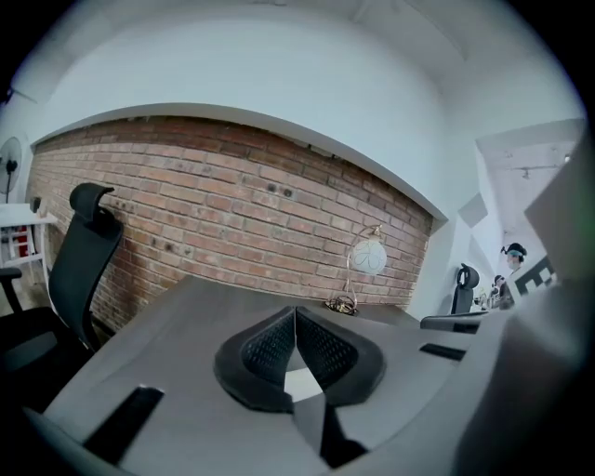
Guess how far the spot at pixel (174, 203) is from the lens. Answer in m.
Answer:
0.434 metres
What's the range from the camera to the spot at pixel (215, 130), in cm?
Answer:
43.3 centimetres
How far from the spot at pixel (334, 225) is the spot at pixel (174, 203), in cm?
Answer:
64.9 centimetres
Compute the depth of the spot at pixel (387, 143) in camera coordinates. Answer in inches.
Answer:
17.9 inches
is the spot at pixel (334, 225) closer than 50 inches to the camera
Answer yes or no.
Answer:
yes
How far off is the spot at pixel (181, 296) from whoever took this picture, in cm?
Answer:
33.1 centimetres
